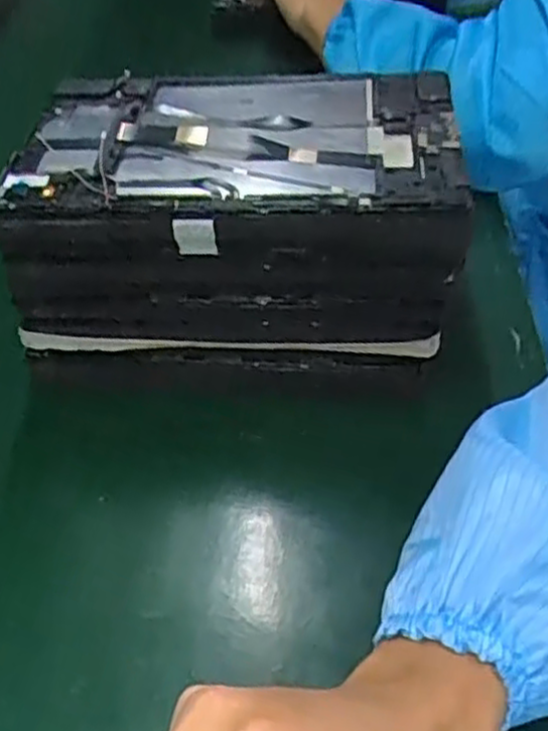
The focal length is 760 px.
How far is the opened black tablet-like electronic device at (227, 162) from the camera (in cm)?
42.7
